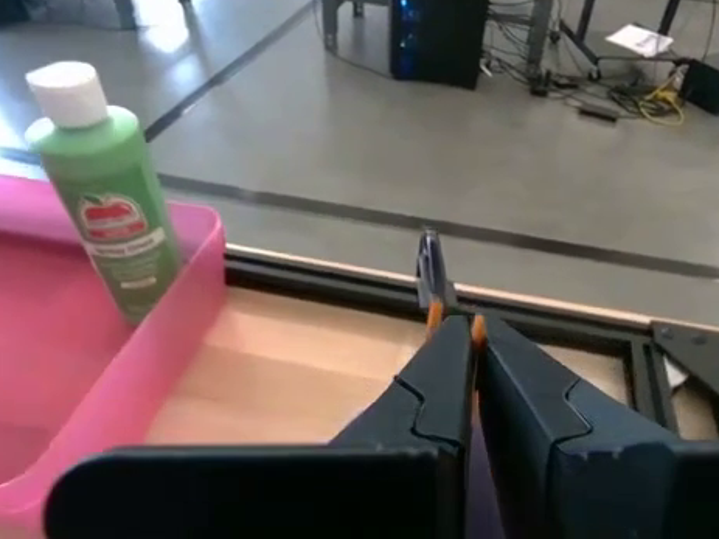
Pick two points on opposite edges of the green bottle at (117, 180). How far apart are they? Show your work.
Real size: about 4.8 cm
Edge pixels: (66, 208), (151, 163)
Size in the image = sqrt((151 - 66)^2 + (208 - 163)^2) = 96 px
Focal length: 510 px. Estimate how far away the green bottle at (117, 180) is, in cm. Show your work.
Depth = focal length * real size / size in the image = 510 * 4.8 / 96 = 25.5 cm
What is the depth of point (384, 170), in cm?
201.5
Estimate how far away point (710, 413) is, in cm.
31.5
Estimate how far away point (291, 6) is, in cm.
330.6
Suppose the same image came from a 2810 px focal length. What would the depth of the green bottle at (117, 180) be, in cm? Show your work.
Depth = focal length * real size / size in the image = 2810 * 4.8 / 96 = 140.5 cm
